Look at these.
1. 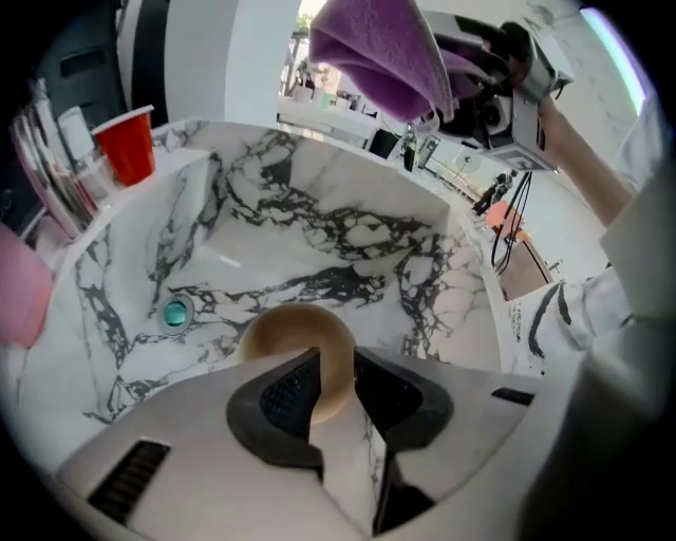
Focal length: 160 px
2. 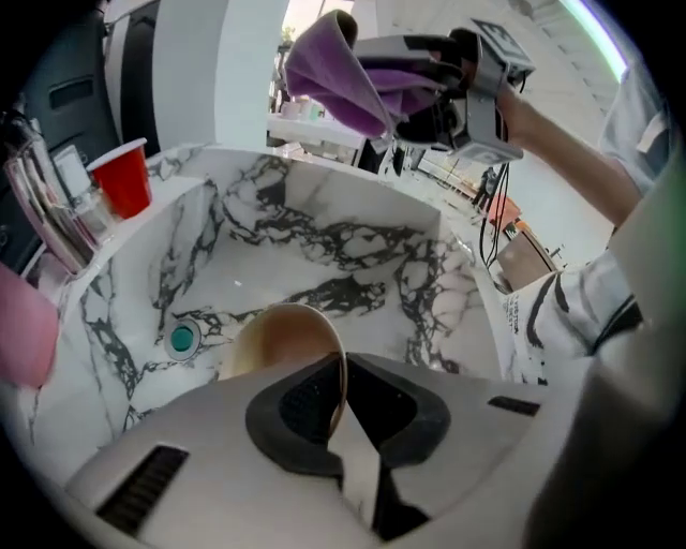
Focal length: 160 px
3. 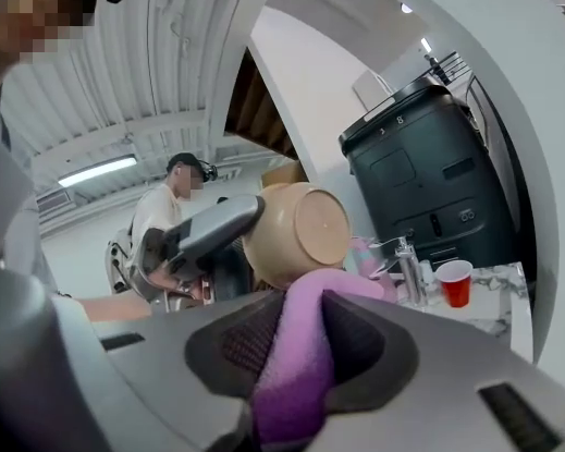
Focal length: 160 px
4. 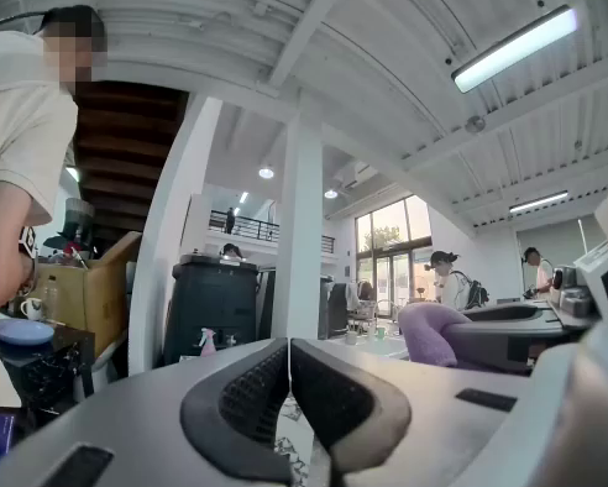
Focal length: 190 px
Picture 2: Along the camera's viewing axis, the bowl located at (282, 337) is 0.126 metres out.
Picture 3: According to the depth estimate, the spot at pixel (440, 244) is 0.428 metres from the camera.
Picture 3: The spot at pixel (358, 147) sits 0.582 metres from the camera.
